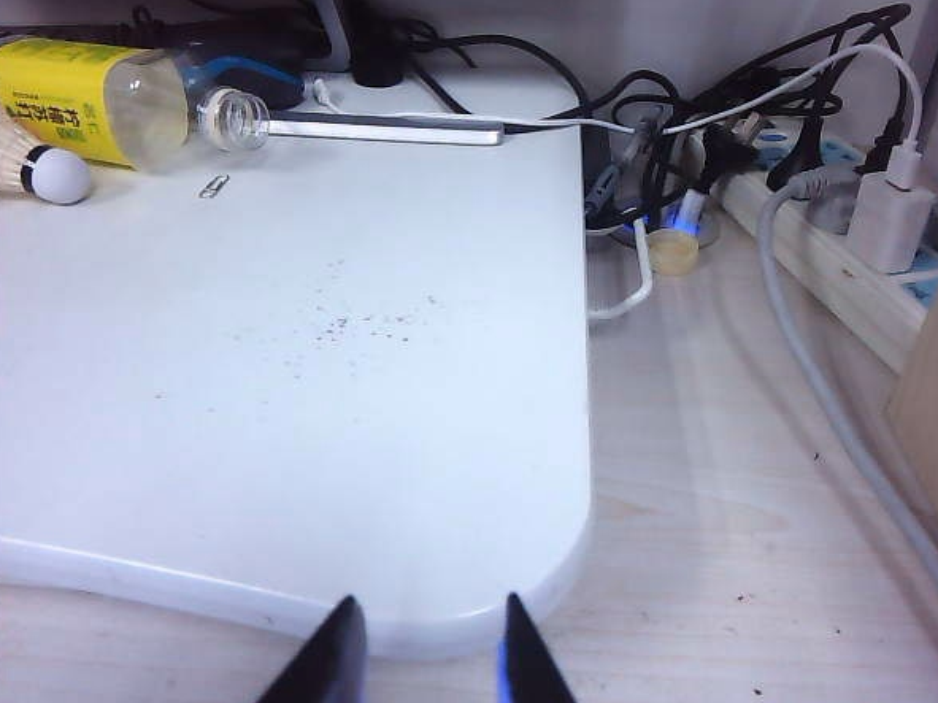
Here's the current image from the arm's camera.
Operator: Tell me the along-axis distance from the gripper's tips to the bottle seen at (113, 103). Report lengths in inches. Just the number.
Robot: 12.2
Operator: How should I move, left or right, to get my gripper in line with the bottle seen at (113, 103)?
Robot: left
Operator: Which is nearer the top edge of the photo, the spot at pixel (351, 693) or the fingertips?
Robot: the fingertips
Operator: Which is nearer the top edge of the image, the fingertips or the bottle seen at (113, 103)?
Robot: the bottle seen at (113, 103)
